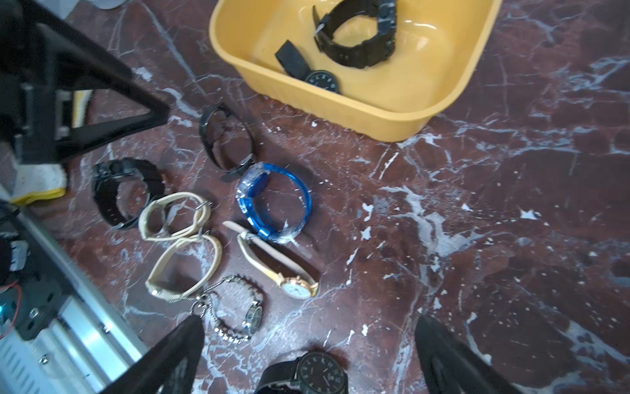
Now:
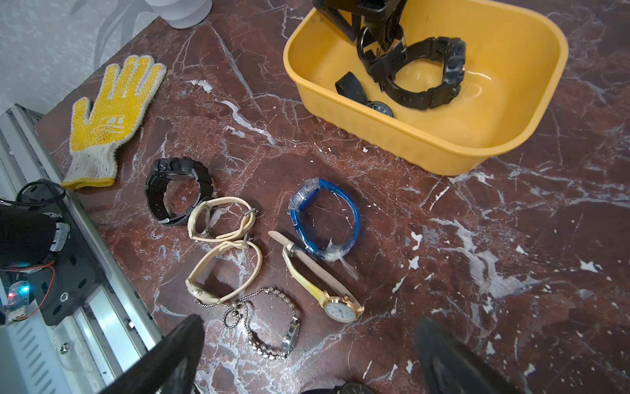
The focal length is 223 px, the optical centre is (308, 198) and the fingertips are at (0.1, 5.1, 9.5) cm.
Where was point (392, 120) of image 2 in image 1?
[328, 94]
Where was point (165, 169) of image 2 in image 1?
[106, 173]
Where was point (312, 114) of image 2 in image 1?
[257, 92]
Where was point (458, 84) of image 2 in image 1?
[392, 36]
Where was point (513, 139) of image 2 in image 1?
[447, 96]
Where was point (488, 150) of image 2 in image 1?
[424, 111]
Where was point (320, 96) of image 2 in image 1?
[256, 75]
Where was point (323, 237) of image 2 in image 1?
[279, 220]
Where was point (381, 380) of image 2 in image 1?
[340, 345]
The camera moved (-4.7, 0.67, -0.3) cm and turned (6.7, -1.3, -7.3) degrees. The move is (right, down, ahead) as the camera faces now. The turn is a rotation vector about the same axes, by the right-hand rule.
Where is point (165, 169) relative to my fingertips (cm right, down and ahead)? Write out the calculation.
Match in image 1: (106, 173)
Lens distortion: small
With the camera's turn undone = (106, 173) rotated by (-6.7, 1.3, 7.3) degrees = (120, 175)
Parallax in x = 120 - 165 = -45 px
Pixels from centre = 120 - 308 = -188 px
Depth = (focal length * move right - pixels from centre * move ahead) / parallax = (223 * (-4.7) - (-188) * (-0.3)) / (-45) = (-1048.1 - 56.4) / (-45) = -1104.5 / (-45) = 24.5 cm
Right of the camera ≈ -15.7 cm
Down from the camera ≈ -3.0 cm
From the fingertips = (right, down, depth) - fingertips = (-15.7, -3.0, 24.5) - (0.1, 5.1, 9.5) = (-15.8, -8.1, 15.0) cm
Between the fingers? no
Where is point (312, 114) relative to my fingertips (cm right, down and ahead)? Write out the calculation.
Match in image 1: (257, 92)
Lens distortion: small
With the camera's turn undone = (257, 92) rotated by (-6.7, 1.3, 7.3) degrees = (276, 118)
Parallax in x = 276 - 312 = -36 px
Pixels from centre = 276 - 308 = -32 px
Depth = (focal length * move right - pixels from centre * move ahead) / parallax = (223 * (-4.7) - (-32) * (-0.3)) / (-36) = (-1048.1 - 9.6) / (-36) = -1057.7 / (-36) = 29.4 cm
Right of the camera ≈ 0.6 cm
Down from the camera ≈ -10.4 cm
From the fingertips = (right, down, depth) - fingertips = (0.6, -10.4, 29.4) - (0.1, 5.1, 9.5) = (0.5, -15.5, 19.9) cm
Between the fingers? no
